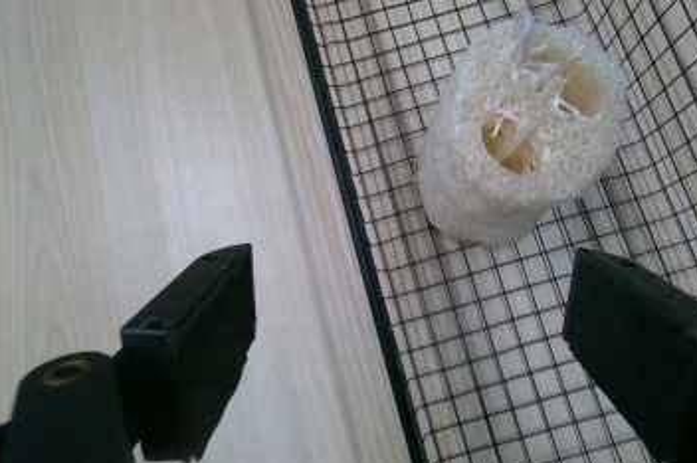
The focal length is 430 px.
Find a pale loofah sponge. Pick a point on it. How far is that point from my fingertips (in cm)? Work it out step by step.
Where the fingertips would meet: pixel (401, 262), depth ≈ 11.2 cm
Pale loofah sponge: pixel (521, 141), depth ≈ 14.3 cm
Ahead = object depth - fingertip depth = 14.3 - 11.2 = 3.1 cm
Right of the fingertips ≈ 4.3 cm
Down from the fingertips ≈ -3.8 cm
Distance = √(ahead² + right² + down²) = √(3.1² + 4.3² + (-3.8)²) = 6.5 cm
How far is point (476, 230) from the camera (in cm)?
18.2
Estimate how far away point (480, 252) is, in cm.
21.4
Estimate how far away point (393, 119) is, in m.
0.231
